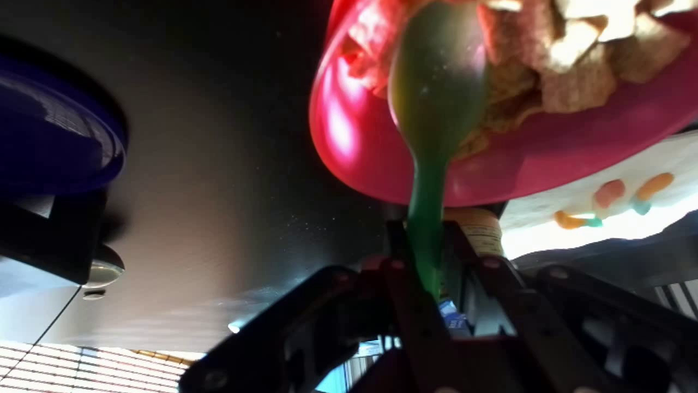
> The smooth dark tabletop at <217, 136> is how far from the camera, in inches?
roughly 7.3in
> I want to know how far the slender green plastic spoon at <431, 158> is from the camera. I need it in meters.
roughly 0.136m
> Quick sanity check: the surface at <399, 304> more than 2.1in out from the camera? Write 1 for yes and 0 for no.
1
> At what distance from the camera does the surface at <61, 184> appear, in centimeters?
roughly 19.6cm
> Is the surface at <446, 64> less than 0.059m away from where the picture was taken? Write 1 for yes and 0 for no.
0
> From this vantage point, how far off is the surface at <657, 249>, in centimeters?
roughly 42.0cm
